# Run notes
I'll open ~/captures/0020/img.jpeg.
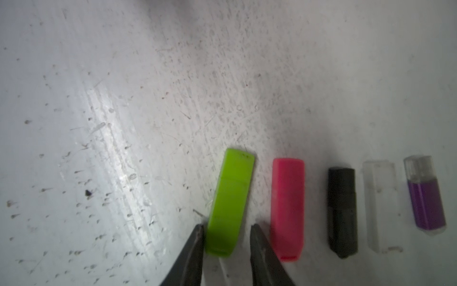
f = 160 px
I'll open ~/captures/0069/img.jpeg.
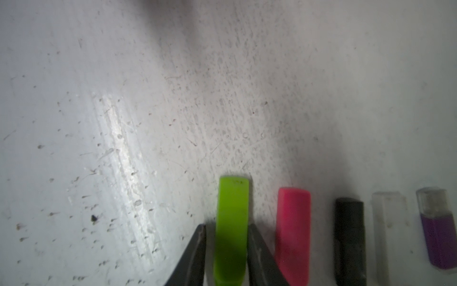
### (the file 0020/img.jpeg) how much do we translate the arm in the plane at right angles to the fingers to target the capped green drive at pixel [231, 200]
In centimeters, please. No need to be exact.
Right: 0 centimeters; up: 2 centimeters

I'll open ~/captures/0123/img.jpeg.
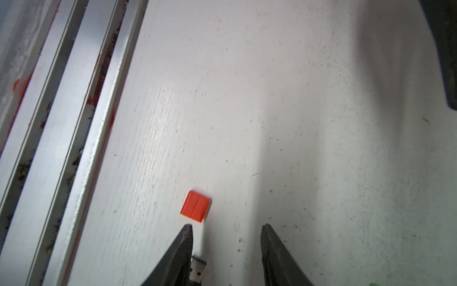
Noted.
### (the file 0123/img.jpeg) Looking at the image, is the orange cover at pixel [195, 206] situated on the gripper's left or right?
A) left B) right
A) left

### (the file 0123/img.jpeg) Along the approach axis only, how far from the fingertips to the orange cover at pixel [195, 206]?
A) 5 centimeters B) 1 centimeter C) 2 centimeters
C) 2 centimeters

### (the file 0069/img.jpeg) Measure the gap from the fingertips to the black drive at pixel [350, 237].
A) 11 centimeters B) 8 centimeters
B) 8 centimeters

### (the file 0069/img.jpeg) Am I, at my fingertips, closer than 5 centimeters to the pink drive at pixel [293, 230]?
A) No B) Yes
B) Yes

